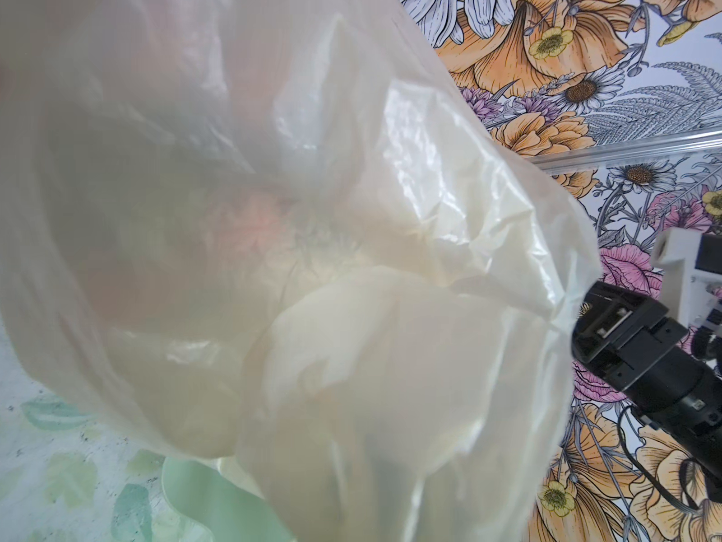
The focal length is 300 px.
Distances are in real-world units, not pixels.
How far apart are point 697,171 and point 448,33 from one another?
634 millimetres

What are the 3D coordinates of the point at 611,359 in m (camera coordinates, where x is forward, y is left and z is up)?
(0.244, -0.203, -0.066)

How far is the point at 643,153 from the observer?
70.4 cm

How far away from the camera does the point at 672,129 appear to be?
0.659m

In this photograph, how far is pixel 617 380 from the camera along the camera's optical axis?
0.232m

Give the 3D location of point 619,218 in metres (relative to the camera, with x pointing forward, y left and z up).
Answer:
(0.714, -0.622, 0.119)

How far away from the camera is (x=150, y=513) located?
0.745 ft

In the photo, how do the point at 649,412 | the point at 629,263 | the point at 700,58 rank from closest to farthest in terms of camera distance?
the point at 649,412 < the point at 700,58 < the point at 629,263

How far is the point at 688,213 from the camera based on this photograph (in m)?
0.649

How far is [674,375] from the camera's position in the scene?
9.16 inches

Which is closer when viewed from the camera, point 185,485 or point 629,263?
point 185,485

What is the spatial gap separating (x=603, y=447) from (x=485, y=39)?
0.797 metres

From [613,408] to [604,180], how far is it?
502mm

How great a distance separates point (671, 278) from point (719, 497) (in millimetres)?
162

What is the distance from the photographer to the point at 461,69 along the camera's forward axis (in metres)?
0.603

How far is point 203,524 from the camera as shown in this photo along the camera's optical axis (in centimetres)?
19.4

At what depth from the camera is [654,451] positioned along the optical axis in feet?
1.959

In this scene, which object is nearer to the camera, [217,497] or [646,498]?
[217,497]

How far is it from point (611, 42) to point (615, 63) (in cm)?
5.0

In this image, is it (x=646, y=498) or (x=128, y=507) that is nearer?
(x=128, y=507)

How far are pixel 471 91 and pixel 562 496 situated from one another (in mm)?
838

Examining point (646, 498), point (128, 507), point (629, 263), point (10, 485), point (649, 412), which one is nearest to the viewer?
point (10, 485)

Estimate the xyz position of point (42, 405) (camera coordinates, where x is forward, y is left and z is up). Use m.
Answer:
(0.179, 0.182, -0.072)
